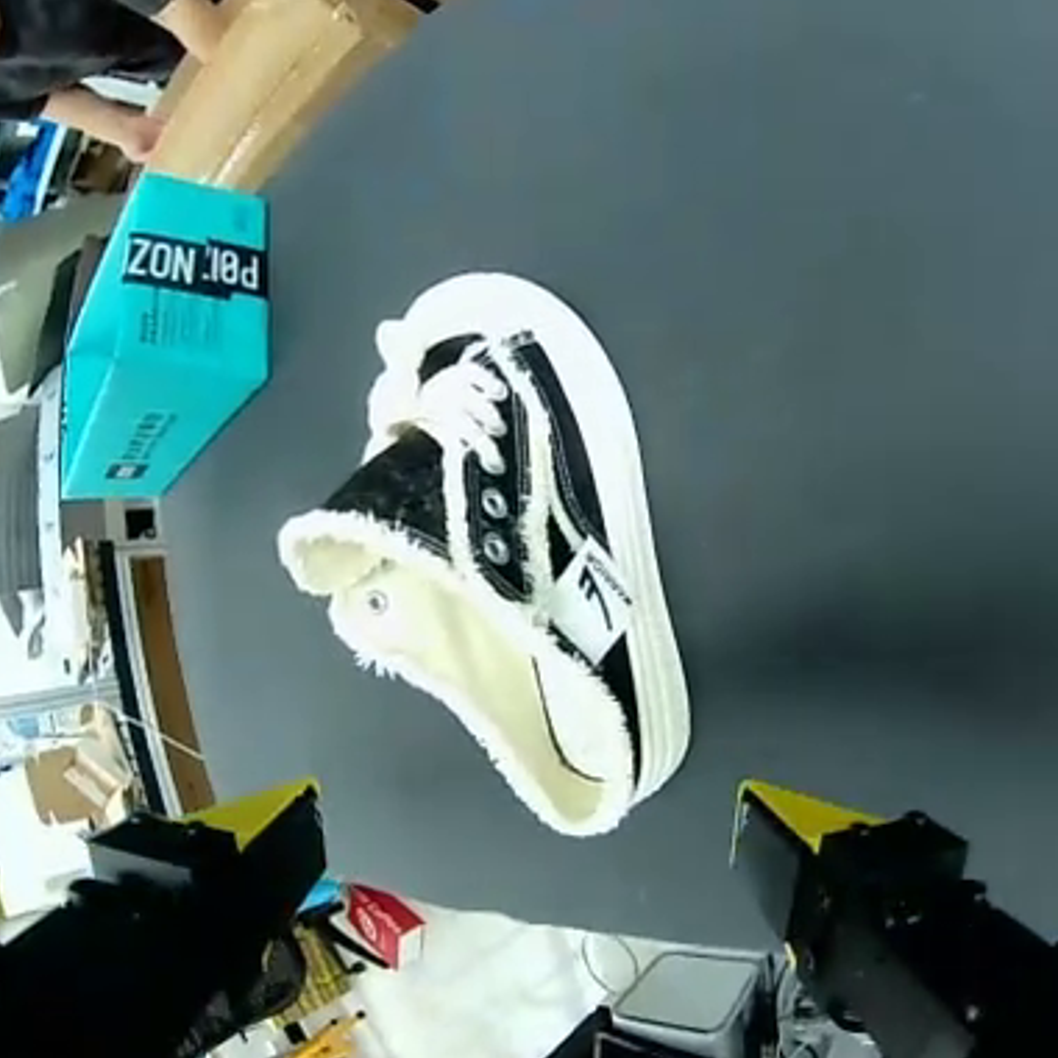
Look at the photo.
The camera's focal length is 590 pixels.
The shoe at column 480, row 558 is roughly 19.6cm across.
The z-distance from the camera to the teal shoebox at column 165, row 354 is 38.0cm.
